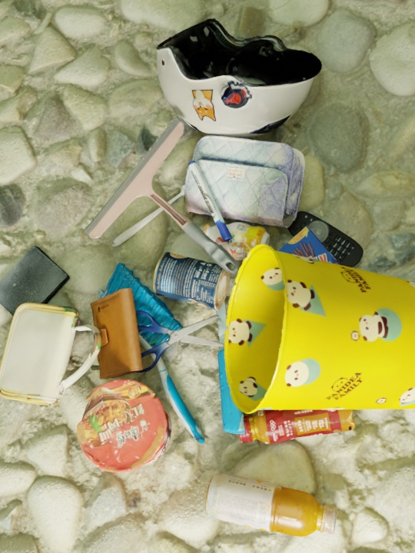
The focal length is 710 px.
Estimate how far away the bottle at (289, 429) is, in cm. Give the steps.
Opposite edges: (244, 427), (354, 425)
True size: about 16.8 cm
Apparent size = sqrt((354 - 244)^2 + (427 - 425)^2) = 110 px
Distance from the camera = focal length * true size / apparent size = 710 * 16.8 / 110 = 108.4 cm
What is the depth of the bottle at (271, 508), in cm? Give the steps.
Opposite edges: (206, 494), (335, 522)
True size: about 19.4 cm
Apparent size = sqrt((335 - 206)^2 + (522 - 494)^2) = 132 px
Distance from the camera = focal length * true size / apparent size = 710 * 19.4 / 132 = 104.3 cm
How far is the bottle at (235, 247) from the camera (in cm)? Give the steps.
Opposite edges: (204, 230), (267, 244)
True size: about 10.9 cm
Apparent size = sqrt((267 - 204)^2 + (244 - 230)^2) = 65 px
Distance from the camera = focal length * true size / apparent size = 710 * 10.9 / 65 = 119.1 cm
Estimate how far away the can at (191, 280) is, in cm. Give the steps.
Opposite edges: (154, 270), (229, 288)
True size: about 12.7 cm
Apparent size = sqrt((229 - 154)^2 + (288 - 270)^2) = 77 px
Distance from the camera = focal length * true size / apparent size = 710 * 12.7 / 77 = 117.1 cm
